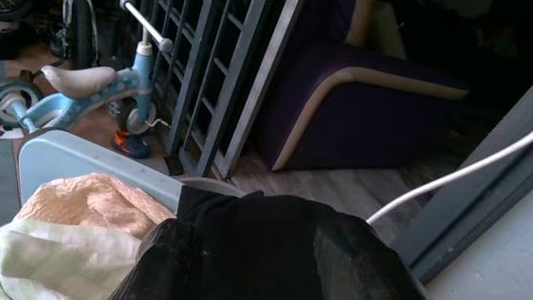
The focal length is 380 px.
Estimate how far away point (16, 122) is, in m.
1.213
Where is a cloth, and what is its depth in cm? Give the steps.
Location: (93, 199)
Edge pixels: (92, 225), (100, 174)
Apparent size = √((100 - 92)² + (225 - 174)²) = 52 px
Physical size ≈ 4.3 cm
Distance from the camera = focal length · physical size / apparent size = 380 · 4.3 / 52 = 31.4 cm
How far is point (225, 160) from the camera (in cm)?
129.6
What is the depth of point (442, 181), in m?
0.278
